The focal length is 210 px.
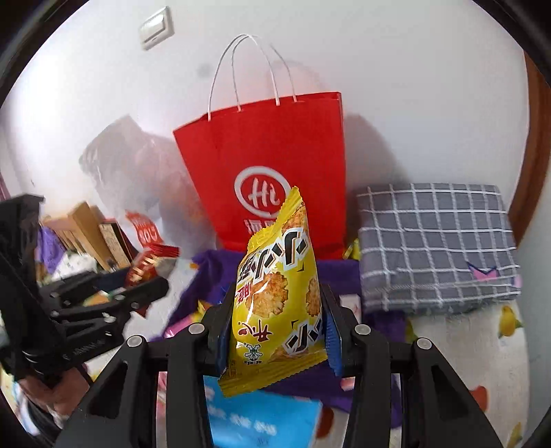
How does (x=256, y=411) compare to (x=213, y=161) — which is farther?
(x=213, y=161)

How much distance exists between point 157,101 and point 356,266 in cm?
52.2

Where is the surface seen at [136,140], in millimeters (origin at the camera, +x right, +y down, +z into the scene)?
(-246, -160, 277)

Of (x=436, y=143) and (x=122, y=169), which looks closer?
(x=122, y=169)

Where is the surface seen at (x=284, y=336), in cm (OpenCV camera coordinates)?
(0.2, 4.0, 7.5)

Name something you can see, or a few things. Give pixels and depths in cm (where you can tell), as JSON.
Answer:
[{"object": "yellow snack bag", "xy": [276, 293], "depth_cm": 7.6}, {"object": "red packet", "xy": [148, 265], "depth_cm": 15.9}, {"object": "folded grey checked cloth", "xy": [434, 241], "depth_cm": 28.5}, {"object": "blue box", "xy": [265, 424]}]

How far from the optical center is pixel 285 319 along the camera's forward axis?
2.94 inches

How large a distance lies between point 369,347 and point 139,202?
14.97 inches

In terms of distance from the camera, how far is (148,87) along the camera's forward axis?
0.32 m

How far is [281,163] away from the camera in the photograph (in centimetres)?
25.3

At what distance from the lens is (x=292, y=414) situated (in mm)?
157

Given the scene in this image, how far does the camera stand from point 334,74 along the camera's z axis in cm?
26.4

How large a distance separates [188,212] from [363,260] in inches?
12.33

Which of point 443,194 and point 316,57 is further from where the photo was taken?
point 443,194

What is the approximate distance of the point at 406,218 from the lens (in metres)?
0.32

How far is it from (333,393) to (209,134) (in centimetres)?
37.0

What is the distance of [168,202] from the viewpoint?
0.33 metres

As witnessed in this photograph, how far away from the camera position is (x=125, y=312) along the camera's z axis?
108mm
